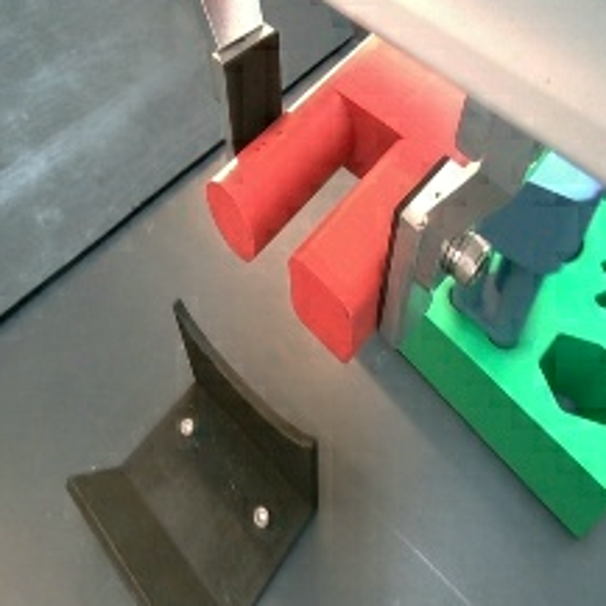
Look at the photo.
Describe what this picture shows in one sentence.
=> A red two-pronged piece sits between gripper fingers above a grey surface, with a black screwed-down bracket and a green block with shaped holes nearby.
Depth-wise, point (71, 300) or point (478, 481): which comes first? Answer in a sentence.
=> Point (478, 481) is nearer the lens.
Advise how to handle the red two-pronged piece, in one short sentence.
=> Grip it firmly across its outer sides and keep it level as you move it.
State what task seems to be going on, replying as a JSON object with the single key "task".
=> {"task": "gripping a red two-pronged piece, perhaps to pick it up or place it"}
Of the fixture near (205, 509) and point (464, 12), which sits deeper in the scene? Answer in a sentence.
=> That would be the fixture near (205, 509).
